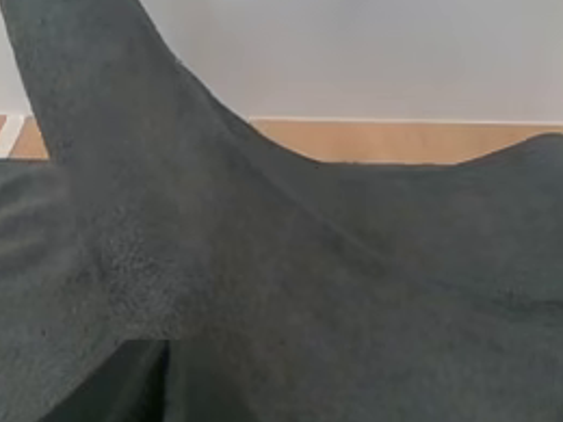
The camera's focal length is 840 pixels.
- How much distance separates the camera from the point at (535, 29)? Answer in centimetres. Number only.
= 46
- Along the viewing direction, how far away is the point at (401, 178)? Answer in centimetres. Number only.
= 44
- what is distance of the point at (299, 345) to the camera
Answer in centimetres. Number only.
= 33
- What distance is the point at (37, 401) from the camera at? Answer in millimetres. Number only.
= 301
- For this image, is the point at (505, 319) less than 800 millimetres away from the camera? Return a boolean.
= true
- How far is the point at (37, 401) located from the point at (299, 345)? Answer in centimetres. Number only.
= 10
